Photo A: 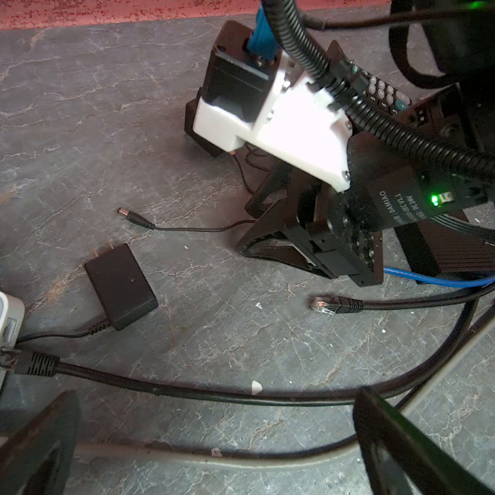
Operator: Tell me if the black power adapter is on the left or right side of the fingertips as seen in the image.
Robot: left
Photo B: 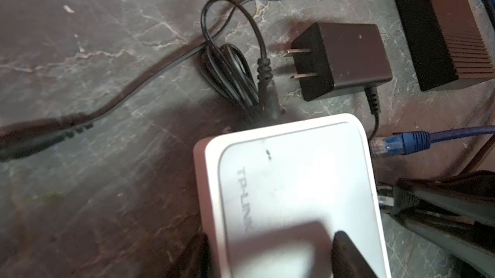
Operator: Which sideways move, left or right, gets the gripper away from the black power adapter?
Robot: left
